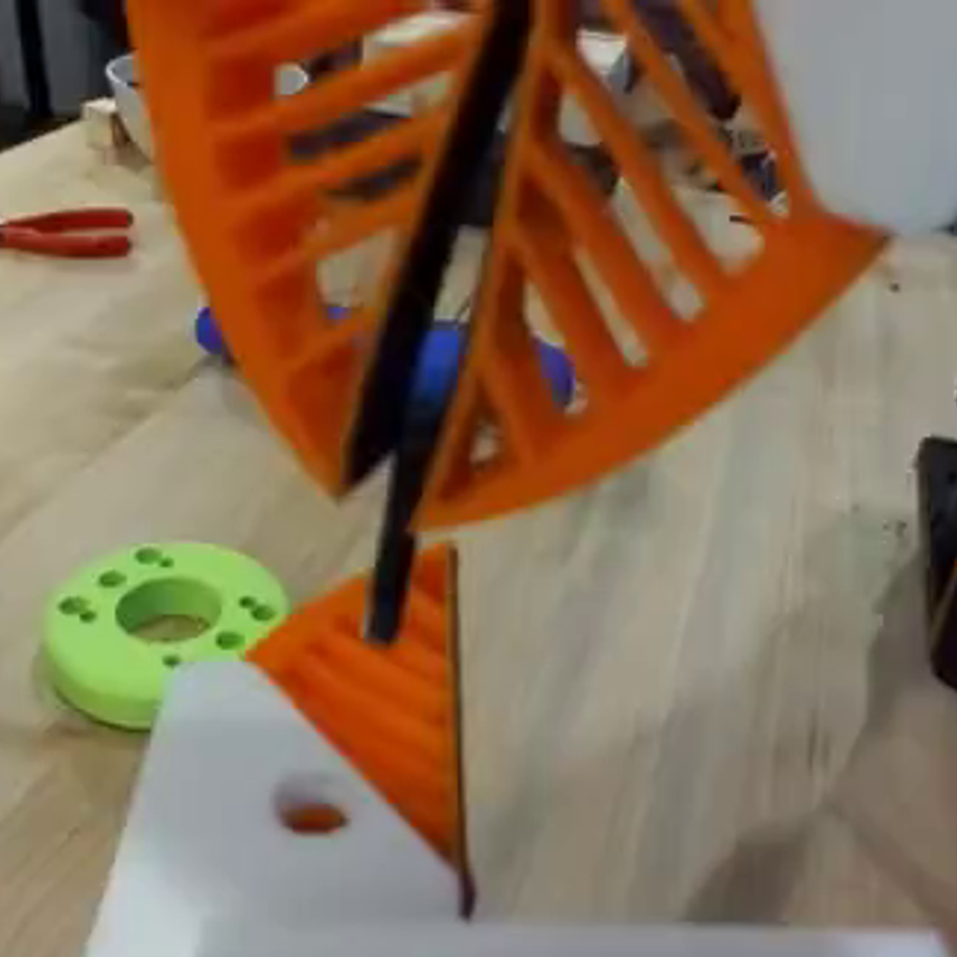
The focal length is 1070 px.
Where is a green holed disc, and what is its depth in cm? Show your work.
Pixel: (172, 604)
Opposite edges: (59, 689), (238, 554)
Size in pixels = √((238 − 59)² + (689 − 554)²) = 224 px
True size ≈ 8.6 cm
Distance = focal length × true size ÷ size in pixels = 1070 × 8.6 ÷ 224 = 41.1 cm
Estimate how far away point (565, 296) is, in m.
0.131
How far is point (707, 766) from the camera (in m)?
0.384
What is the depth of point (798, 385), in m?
0.636
